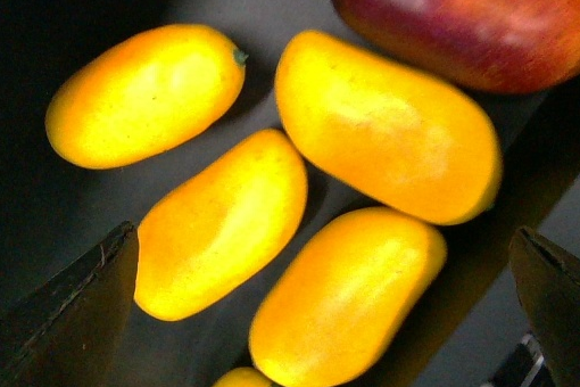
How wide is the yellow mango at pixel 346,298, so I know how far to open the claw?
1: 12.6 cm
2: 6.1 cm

2: 6.1 cm

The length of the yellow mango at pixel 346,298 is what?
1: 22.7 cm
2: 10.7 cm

2: 10.7 cm

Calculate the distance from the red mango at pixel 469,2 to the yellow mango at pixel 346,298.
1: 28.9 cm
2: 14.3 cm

2: 14.3 cm

